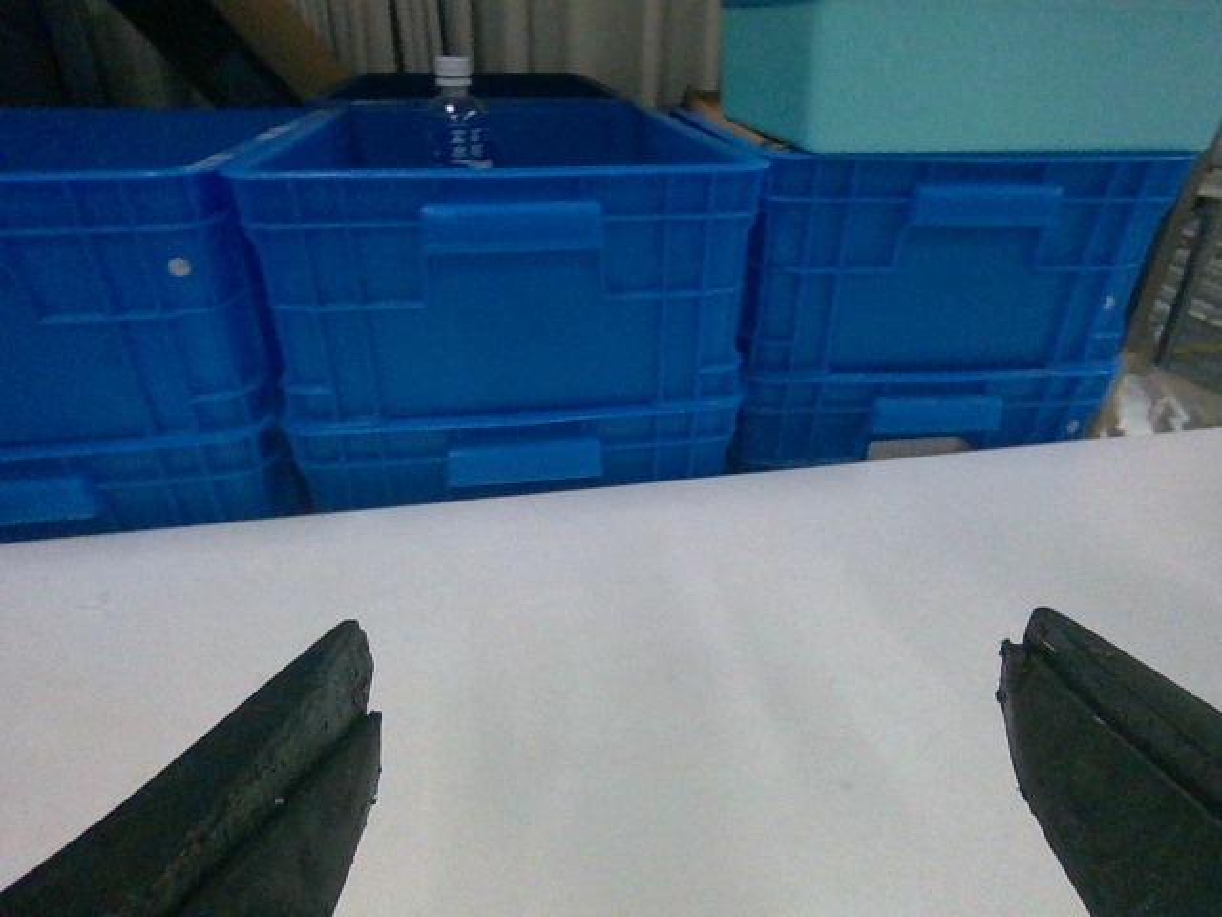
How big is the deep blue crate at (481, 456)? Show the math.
Physical size ~ 29.6 cm
Opposite edges: (301, 469), (729, 439)
Size in pixels = sqrt((729 - 301)**2 + (469 - 439)**2) = 429 px
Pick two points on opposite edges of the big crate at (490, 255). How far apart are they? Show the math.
Physical size ~ 29.0 cm
Opposite edges: (264, 269), (744, 240)
Size in pixels = sqrt((744 - 264)**2 + (269 - 240)**2) = 481 px
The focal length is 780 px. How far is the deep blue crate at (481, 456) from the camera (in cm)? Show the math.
Depth = focal length * physical size / size in pixels = 780 * 29.6 / 429 = 53.8 cm
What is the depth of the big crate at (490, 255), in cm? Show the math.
Depth = focal length * physical size / size in pixels = 780 * 29.0 / 481 = 47.0 cm
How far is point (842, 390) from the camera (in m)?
0.59
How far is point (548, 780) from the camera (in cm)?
33.3
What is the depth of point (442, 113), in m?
0.72
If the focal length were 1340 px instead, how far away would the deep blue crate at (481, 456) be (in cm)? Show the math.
Depth = focal length * physical size / size in pixels = 1340 * 29.6 / 429 = 92.5 cm
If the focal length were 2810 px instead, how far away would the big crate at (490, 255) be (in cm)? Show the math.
Depth = focal length * physical size / size in pixels = 2810 * 29.0 / 481 = 169.4 cm
